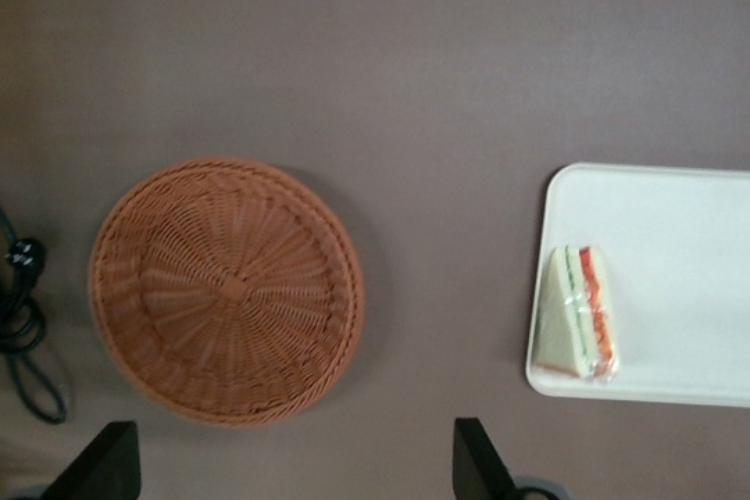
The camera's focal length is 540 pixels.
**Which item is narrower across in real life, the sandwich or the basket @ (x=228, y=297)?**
The sandwich

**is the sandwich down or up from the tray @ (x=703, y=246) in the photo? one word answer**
Down

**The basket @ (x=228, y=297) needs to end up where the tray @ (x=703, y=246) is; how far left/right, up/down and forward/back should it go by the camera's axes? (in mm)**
Right 526 mm, up 58 mm, back 20 mm

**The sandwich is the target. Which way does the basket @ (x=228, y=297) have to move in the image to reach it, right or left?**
Right

